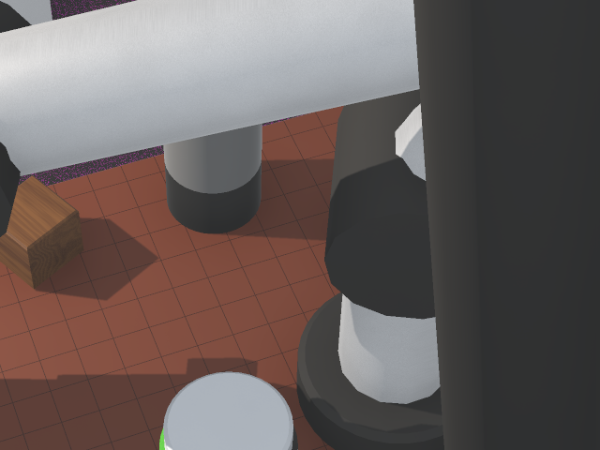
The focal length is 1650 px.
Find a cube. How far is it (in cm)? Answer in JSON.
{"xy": [39, 233], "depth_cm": 97.5}
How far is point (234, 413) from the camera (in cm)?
79.0
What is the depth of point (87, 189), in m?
1.050
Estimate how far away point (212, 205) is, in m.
1.008
